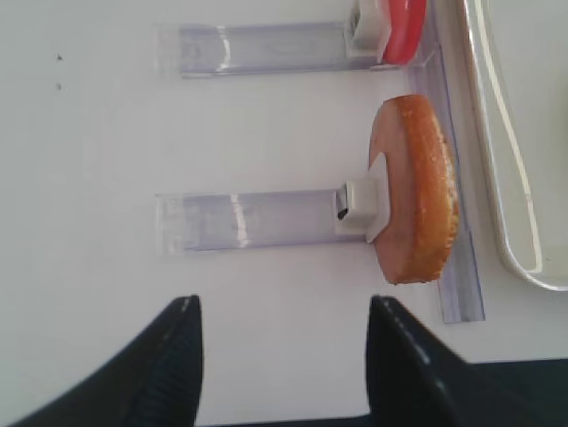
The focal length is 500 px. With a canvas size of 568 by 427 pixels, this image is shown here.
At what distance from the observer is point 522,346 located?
0.966 ft

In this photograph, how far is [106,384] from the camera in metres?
0.079

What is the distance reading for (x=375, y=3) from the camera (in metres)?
0.288

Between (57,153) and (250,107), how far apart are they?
4.83 inches

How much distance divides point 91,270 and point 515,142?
27.2 cm

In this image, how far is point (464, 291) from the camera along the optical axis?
0.985 ft

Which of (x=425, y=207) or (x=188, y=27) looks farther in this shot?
(x=188, y=27)

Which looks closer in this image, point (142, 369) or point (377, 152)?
point (142, 369)

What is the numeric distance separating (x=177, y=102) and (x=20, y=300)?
0.149 meters

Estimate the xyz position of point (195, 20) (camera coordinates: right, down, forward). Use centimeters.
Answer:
(-5.9, -12.9, 33.4)

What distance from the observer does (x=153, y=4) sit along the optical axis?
336mm

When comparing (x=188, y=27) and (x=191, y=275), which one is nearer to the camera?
(x=191, y=275)

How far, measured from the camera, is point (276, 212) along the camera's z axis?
12.05 inches

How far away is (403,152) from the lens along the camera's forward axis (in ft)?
0.740

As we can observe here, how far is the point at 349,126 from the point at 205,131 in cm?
9.2

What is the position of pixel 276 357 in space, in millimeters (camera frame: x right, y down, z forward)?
(-4, 81, 287)

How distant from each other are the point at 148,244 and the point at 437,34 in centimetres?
23.2

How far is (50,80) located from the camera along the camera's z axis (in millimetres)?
321

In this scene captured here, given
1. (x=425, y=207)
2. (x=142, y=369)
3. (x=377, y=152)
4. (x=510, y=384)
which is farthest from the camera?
(x=510, y=384)

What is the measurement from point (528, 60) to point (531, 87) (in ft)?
0.065

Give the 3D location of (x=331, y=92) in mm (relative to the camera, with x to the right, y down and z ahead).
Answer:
(31, -79, 326)

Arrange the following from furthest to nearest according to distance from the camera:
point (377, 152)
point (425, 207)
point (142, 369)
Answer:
point (377, 152) → point (425, 207) → point (142, 369)

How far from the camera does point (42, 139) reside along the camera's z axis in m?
0.312
